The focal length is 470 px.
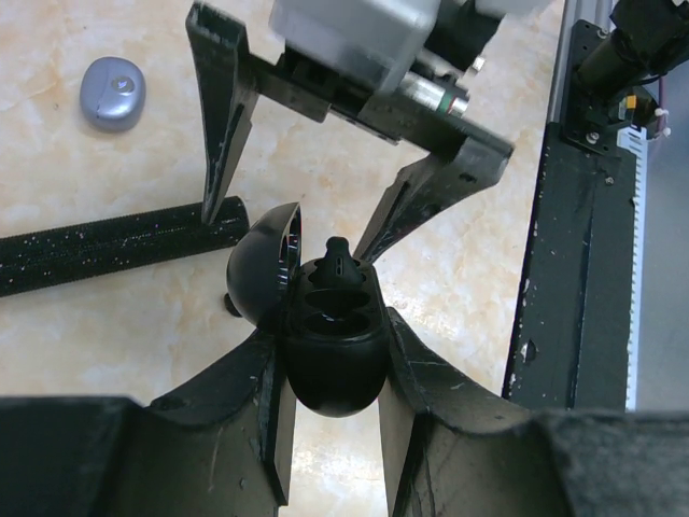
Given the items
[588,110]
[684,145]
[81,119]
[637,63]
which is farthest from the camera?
[684,145]

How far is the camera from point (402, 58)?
0.128 m

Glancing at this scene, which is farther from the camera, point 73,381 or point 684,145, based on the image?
point 684,145

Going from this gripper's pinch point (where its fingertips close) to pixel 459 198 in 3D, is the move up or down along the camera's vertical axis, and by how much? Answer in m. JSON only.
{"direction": "up", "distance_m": 0.046}

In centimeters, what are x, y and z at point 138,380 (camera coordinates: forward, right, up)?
(32.8, -14.7, -8.7)

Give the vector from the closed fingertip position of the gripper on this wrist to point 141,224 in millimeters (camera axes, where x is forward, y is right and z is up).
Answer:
(181, -143, 44)

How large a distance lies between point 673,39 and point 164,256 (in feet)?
1.639

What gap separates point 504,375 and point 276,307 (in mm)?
347

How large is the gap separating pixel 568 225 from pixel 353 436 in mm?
310

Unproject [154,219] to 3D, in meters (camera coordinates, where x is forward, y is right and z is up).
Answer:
(0.335, -0.139, 0.029)

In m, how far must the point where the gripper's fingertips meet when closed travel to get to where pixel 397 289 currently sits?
0.264

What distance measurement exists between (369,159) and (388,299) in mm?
137

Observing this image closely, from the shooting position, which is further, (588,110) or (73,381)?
(588,110)

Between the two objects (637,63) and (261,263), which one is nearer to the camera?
(261,263)

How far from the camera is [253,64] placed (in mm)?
214

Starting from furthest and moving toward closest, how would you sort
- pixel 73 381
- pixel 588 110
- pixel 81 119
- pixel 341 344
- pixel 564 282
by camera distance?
pixel 588 110, pixel 564 282, pixel 81 119, pixel 73 381, pixel 341 344

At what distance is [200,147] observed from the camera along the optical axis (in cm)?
40.1

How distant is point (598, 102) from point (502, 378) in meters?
0.353

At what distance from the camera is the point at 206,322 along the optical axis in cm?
35.4

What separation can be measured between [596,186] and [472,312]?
0.223 metres

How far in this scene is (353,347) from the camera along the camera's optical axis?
4.07 inches

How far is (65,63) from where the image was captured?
39.2 cm

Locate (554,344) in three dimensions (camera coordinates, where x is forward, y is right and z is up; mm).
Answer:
(433, 195, -79)

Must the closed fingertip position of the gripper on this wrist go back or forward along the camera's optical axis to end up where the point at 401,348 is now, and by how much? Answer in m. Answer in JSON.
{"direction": "back", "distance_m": 0.045}

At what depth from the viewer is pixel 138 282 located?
350 mm

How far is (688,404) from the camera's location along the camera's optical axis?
1.467 feet

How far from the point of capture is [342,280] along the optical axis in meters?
0.125
